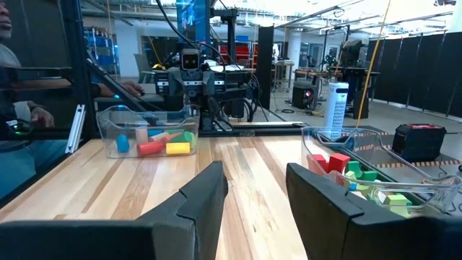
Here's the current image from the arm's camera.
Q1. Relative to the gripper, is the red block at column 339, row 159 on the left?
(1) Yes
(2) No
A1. (2) No

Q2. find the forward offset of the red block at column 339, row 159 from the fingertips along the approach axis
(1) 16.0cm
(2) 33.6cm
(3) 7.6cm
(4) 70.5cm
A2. (2) 33.6cm

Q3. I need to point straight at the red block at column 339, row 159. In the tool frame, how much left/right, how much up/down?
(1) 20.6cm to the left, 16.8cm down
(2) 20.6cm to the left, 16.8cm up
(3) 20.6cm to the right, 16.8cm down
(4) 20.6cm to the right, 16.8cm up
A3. (3) 20.6cm to the right, 16.8cm down

